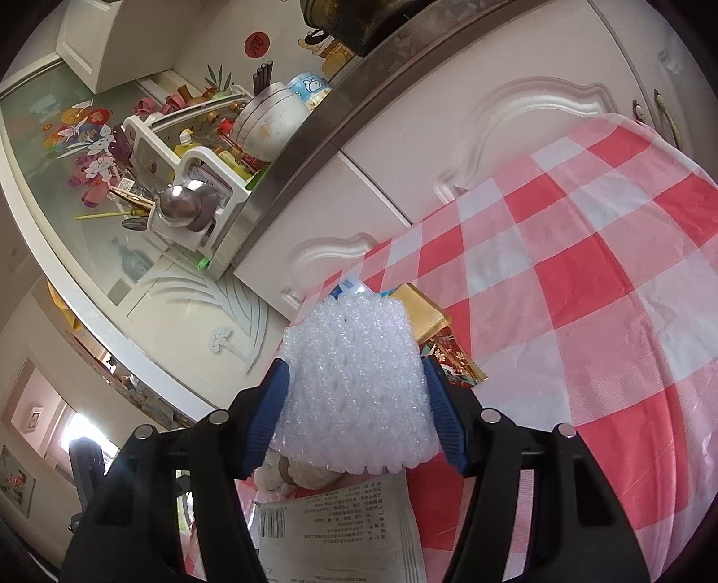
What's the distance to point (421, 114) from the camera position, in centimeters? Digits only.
26.5
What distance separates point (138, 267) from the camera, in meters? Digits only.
0.522
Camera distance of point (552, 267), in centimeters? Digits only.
14.5
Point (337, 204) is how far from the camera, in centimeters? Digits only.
39.2
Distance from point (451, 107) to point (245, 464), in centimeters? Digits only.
34.8
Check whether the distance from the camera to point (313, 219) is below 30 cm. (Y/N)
N
